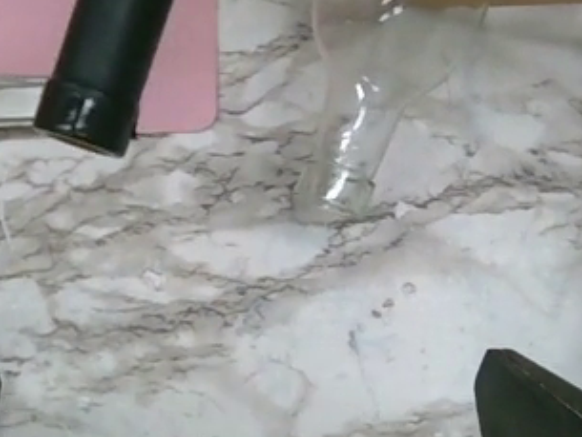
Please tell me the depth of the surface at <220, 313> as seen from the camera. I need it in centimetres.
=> 39.3cm.
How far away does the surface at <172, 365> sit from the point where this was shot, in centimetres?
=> 39.2cm.
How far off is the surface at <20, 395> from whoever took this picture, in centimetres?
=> 39.5cm.
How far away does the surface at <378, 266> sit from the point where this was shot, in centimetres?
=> 39.1cm.
